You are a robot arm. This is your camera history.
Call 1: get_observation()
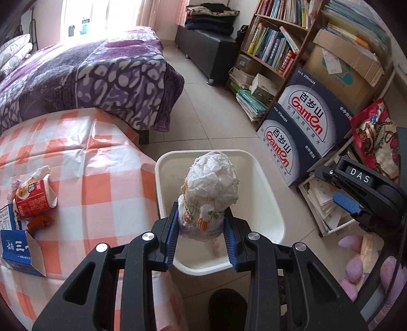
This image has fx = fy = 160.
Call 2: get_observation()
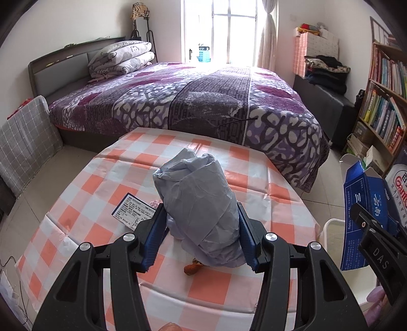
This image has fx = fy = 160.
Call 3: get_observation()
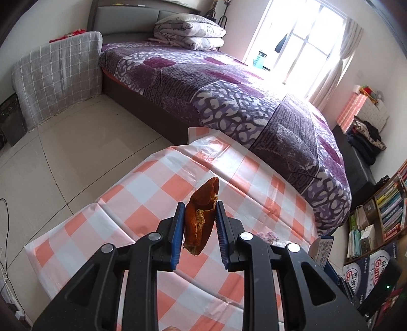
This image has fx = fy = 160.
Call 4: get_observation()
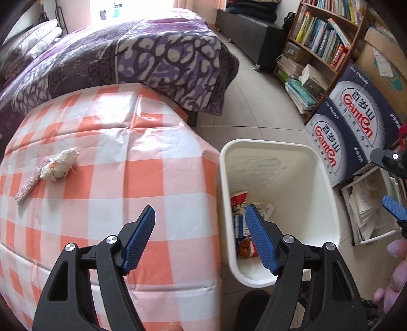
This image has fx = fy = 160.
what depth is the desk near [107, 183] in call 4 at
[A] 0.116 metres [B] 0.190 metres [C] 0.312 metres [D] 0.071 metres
B
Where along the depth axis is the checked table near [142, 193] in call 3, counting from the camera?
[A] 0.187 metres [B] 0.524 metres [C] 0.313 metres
C
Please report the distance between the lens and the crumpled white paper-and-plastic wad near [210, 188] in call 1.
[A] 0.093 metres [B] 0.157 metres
A
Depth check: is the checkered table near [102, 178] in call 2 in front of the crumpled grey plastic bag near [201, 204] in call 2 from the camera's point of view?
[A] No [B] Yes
A
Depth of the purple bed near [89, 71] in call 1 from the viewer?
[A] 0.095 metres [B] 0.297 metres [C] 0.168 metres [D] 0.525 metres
B
